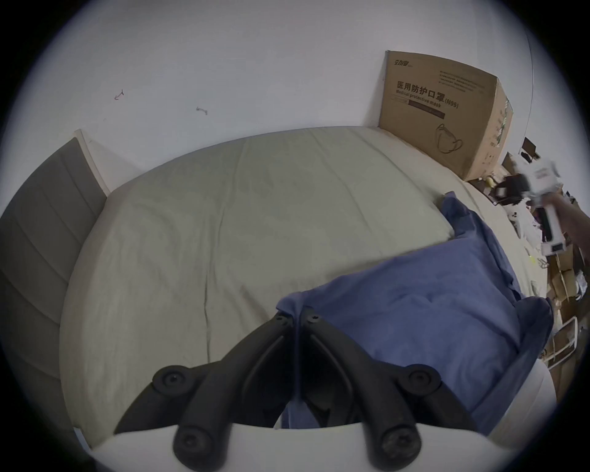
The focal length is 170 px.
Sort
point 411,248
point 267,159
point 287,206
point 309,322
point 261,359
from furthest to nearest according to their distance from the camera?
point 267,159
point 287,206
point 411,248
point 309,322
point 261,359

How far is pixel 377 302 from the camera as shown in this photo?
18.5 cm

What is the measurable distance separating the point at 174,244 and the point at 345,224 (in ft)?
1.055

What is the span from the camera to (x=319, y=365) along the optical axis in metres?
0.069

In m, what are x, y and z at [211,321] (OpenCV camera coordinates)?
(-0.110, 0.111, 0.194)

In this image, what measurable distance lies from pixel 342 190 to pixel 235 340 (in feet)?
1.128

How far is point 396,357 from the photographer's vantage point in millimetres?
140

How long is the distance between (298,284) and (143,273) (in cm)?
28.4

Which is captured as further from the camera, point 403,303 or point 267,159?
point 267,159

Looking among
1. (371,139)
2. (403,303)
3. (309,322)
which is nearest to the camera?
(309,322)

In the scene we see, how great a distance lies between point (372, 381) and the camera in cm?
4.3

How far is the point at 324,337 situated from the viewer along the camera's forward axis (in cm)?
7.3

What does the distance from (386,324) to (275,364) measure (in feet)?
0.515

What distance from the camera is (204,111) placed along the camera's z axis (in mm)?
518

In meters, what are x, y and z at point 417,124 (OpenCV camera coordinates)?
(0.587, -0.536, 0.585)

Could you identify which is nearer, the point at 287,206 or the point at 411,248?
the point at 411,248

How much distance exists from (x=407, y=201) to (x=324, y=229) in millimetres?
229

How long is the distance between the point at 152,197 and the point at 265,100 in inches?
22.49

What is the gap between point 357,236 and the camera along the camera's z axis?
282 millimetres

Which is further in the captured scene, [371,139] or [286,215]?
[371,139]

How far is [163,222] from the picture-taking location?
1.056ft

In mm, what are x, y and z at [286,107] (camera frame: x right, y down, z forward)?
(-39, -567, 629)

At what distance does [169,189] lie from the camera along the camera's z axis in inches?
16.33
